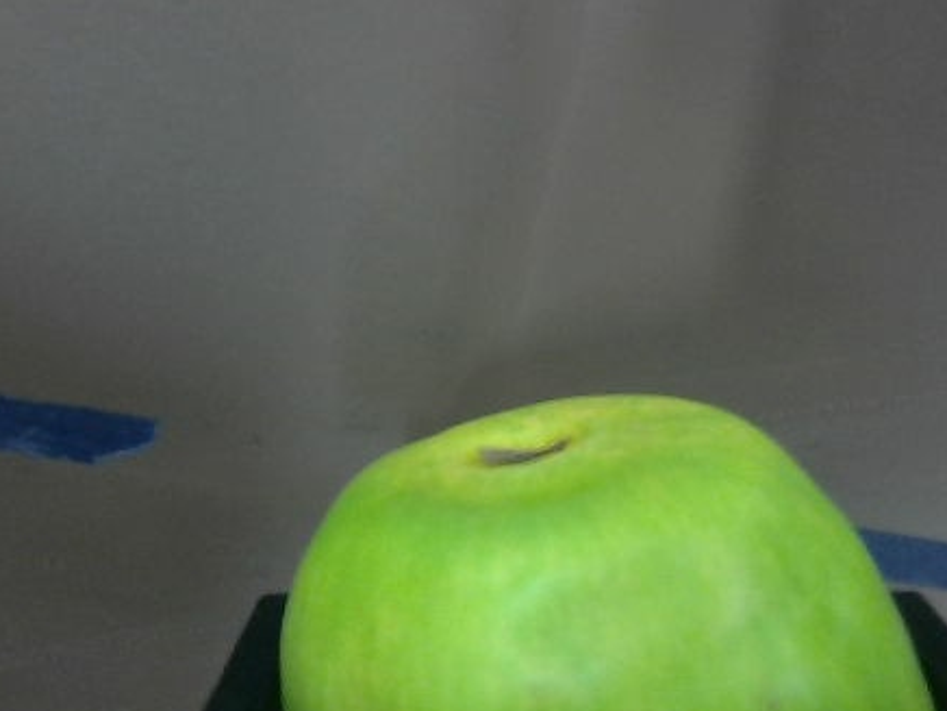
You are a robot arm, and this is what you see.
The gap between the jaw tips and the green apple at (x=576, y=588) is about 0.04 metres.
